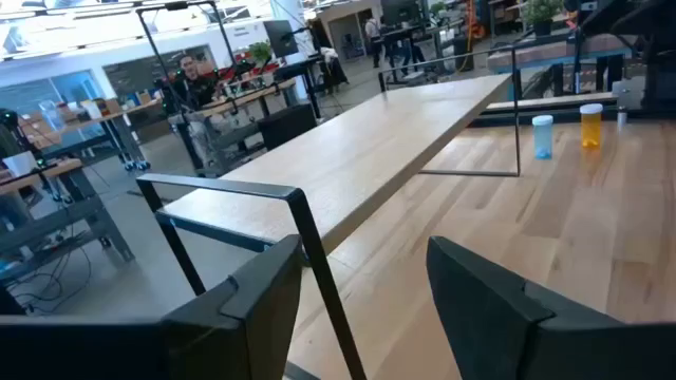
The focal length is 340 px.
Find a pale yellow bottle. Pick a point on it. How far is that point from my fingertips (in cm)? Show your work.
Where the fingertips would meet: at (371, 252), depth: about 11.0 cm
Pale yellow bottle: at (589, 111), depth: about 50.4 cm
Forward = object depth - fingertip depth = 50.4 - 11.0 = 39.4 cm
Right of the fingertips: about 36.2 cm
Down from the fingertips: about -14.0 cm
Total distance = sqrt(forward^2 + right^2 + down^2) = sqrt(39.4^2 + 36.2^2 + (-14.0)^2) = 55.3 cm
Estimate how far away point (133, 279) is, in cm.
230.0
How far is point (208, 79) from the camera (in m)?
3.453
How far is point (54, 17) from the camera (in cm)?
370.9
